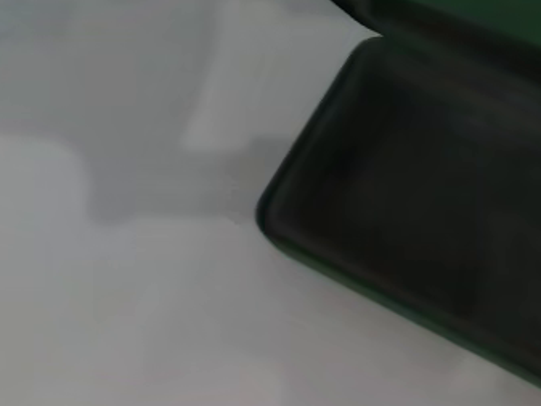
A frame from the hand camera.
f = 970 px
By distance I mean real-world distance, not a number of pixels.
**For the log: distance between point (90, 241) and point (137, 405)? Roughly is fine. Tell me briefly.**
5 centimetres or so.

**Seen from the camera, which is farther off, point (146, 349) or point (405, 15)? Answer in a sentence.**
Point (146, 349) is more distant.

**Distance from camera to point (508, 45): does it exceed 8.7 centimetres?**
Yes.

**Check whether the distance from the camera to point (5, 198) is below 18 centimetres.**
No.

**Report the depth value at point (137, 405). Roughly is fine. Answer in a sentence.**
The camera is 26 centimetres from point (137, 405).

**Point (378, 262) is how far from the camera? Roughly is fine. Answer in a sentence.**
Its depth is about 25 centimetres.

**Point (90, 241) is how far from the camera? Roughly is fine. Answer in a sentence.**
It's roughly 29 centimetres from the lens.

